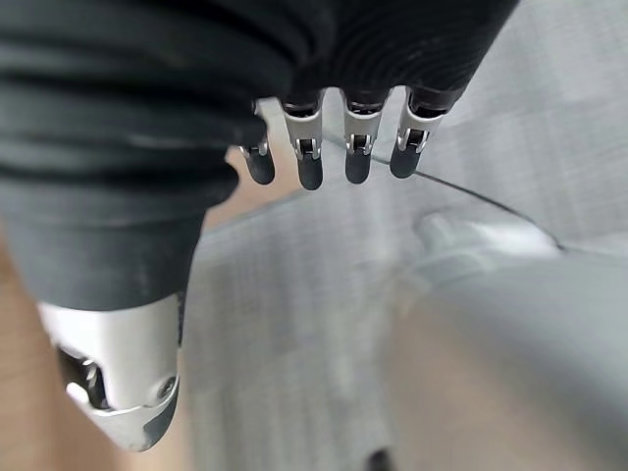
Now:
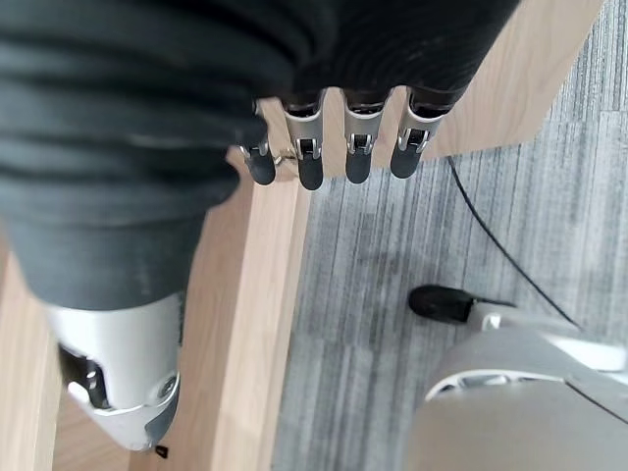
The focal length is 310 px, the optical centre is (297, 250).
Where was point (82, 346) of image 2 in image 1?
on the gripper
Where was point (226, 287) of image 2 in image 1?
hidden
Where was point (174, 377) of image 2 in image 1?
on the gripper
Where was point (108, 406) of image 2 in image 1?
on the gripper
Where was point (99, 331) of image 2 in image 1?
on the gripper
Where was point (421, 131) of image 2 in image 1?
on the gripper
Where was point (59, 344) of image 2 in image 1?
on the gripper
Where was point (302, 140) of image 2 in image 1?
on the gripper
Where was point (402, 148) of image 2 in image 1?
on the gripper
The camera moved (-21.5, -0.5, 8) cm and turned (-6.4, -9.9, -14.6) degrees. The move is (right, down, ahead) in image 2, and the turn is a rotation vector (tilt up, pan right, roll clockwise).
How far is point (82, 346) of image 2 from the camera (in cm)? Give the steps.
Same point in image 1: it moves with the camera, so can't triangulate
Estimated depth ≈ 6.2 cm
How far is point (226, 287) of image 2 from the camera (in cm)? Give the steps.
Same point in image 1: hidden, so can't triangulate
Estimated depth ≈ 68.8 cm
